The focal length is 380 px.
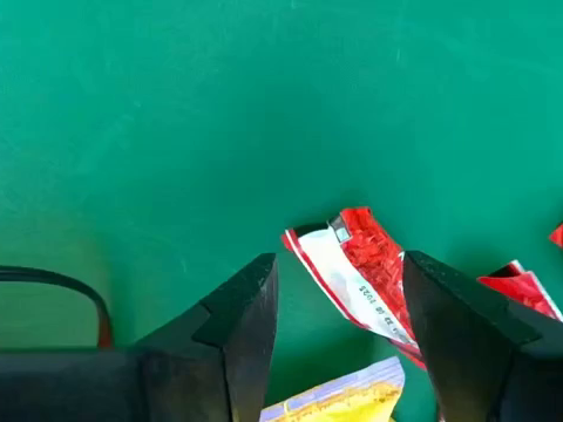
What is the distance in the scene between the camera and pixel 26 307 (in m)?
0.14

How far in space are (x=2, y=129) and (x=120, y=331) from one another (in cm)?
8.0

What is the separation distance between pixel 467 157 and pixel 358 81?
50 millimetres

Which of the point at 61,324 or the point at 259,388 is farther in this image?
the point at 61,324

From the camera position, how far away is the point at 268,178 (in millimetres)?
135

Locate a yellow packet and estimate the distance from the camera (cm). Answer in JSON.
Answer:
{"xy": [338, 396], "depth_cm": 13.6}

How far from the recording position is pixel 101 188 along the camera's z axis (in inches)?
5.25

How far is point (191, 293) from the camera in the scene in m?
0.14

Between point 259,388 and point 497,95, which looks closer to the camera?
point 259,388

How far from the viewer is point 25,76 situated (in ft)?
0.41

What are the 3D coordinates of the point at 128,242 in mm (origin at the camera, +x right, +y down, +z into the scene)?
(-54, 11, 138)

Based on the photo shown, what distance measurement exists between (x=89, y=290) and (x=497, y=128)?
0.16m

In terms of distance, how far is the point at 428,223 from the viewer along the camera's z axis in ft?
0.47

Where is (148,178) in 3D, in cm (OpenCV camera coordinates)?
(-4.6, -1.1, 13.3)

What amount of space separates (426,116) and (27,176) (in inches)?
5.44

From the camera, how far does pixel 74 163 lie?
0.13 m

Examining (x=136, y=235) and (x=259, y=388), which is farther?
(x=136, y=235)

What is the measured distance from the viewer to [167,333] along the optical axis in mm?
64
